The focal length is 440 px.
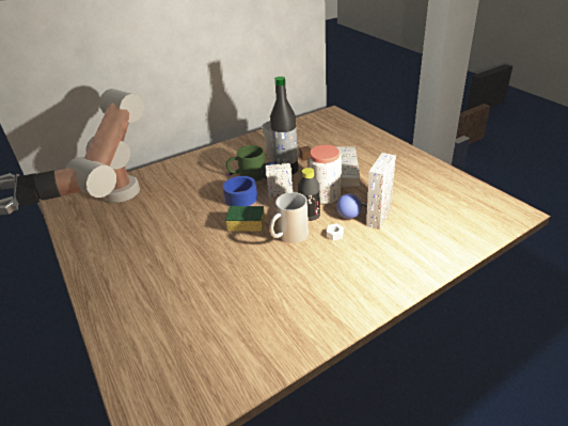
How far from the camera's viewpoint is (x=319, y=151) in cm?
119.2

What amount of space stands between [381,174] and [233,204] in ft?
1.433

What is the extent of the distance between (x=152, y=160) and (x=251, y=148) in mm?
400

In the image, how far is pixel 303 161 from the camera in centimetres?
144.0

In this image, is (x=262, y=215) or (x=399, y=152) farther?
(x=399, y=152)

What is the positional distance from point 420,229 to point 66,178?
86.6cm

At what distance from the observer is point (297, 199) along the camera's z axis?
3.696ft

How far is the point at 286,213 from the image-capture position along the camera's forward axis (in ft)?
3.502

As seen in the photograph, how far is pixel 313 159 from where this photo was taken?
1175 millimetres

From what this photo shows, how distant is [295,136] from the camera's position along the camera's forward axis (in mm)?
1317

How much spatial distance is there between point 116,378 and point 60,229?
1.801 ft

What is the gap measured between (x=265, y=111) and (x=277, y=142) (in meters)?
0.440

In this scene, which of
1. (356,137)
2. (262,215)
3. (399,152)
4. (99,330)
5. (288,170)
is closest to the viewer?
(99,330)

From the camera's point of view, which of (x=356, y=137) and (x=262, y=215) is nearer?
(x=262, y=215)

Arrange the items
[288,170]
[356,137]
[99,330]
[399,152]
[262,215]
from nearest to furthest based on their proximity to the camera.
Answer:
[99,330]
[262,215]
[288,170]
[399,152]
[356,137]

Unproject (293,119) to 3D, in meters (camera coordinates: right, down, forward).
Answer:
(0.028, -0.276, 1.278)

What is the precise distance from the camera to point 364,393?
66.73 inches

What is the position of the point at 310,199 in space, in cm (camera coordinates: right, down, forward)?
(6.9, -3.8, 114.6)

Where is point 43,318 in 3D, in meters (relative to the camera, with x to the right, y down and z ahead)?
(-1.091, 0.475, 2.113)

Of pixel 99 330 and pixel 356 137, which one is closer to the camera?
pixel 99 330

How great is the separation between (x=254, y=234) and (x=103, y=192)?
1.246 ft

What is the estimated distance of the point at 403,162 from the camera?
4.579 ft

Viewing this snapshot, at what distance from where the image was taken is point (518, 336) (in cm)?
183.2
